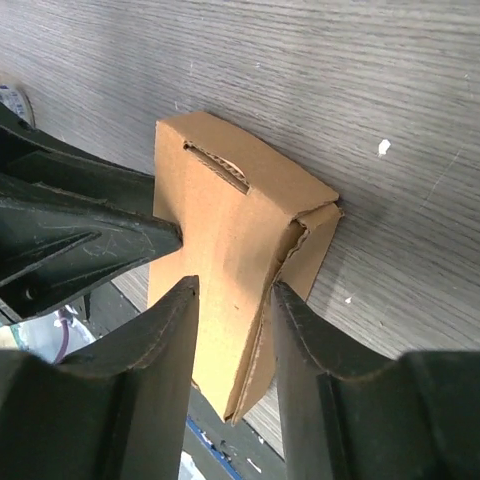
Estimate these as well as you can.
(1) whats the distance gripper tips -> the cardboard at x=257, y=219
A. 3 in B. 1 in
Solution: B
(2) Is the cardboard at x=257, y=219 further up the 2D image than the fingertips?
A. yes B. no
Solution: A
